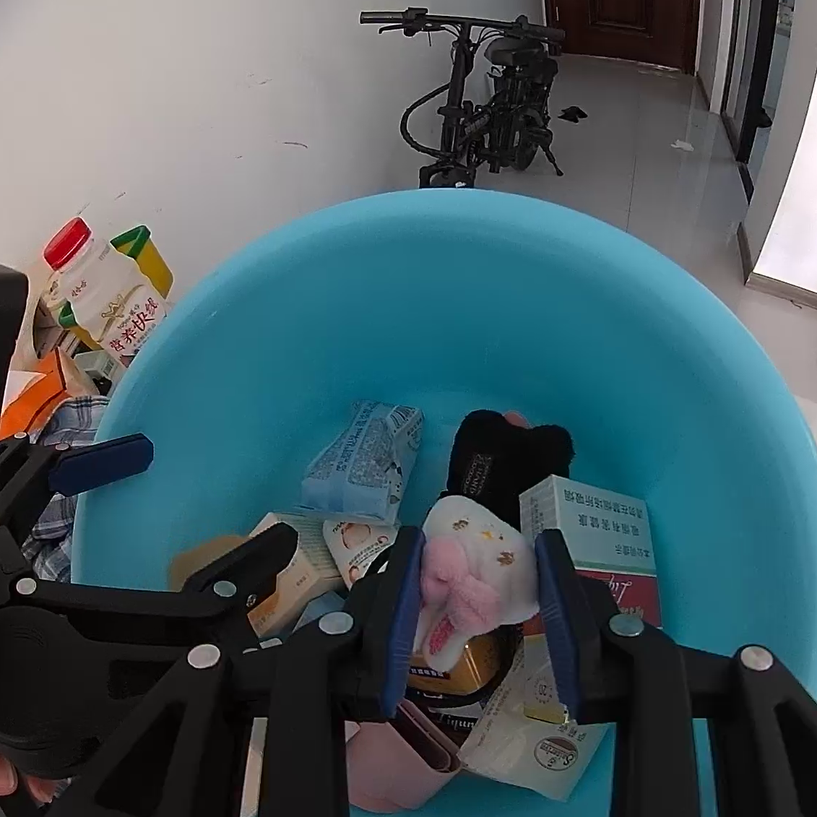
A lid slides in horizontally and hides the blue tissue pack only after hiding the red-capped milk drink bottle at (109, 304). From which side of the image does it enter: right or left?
Left
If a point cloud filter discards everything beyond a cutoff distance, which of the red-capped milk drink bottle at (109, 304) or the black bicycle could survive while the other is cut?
The red-capped milk drink bottle
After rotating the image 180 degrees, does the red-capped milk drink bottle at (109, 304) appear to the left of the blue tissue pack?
No
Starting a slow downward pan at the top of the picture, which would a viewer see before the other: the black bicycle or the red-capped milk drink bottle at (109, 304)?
The black bicycle
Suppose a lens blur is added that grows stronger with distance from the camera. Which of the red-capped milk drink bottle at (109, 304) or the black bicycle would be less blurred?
The red-capped milk drink bottle
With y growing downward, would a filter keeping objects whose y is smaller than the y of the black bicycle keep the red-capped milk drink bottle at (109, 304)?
No
